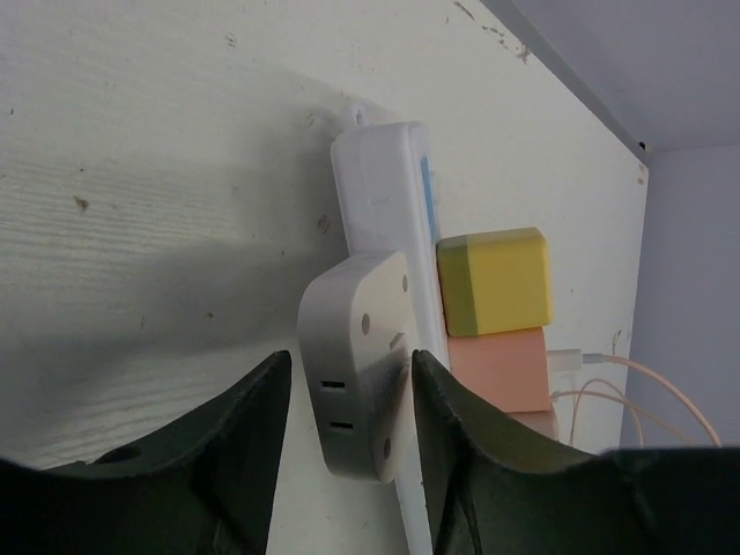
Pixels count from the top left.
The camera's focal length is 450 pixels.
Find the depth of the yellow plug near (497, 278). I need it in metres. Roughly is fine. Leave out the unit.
0.19
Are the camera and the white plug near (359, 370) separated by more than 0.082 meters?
yes
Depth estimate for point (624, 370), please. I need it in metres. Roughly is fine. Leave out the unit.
0.68
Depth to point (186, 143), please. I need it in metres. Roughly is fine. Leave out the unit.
0.16
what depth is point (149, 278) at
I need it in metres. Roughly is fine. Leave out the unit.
0.15
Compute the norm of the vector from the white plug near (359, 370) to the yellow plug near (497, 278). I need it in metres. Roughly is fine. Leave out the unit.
0.09
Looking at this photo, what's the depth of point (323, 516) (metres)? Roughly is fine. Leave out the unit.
0.23
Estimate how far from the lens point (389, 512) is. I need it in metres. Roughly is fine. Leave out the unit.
0.27
